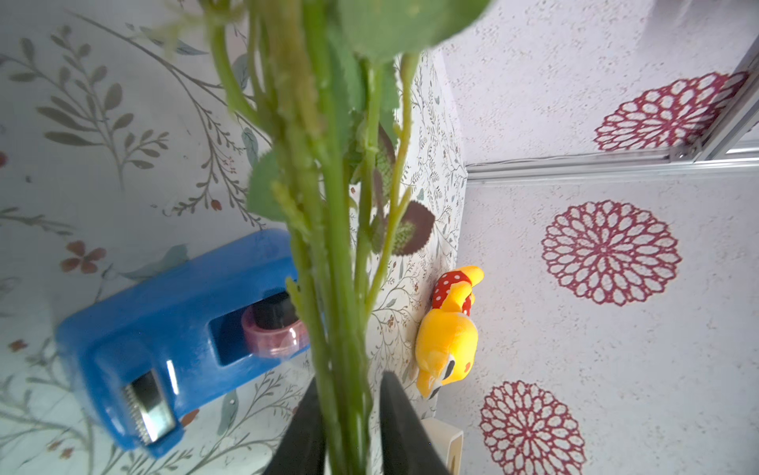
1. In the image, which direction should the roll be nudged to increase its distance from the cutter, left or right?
right
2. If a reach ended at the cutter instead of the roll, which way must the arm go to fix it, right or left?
right
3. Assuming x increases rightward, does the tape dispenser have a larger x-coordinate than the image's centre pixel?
no
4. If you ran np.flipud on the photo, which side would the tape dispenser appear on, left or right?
left
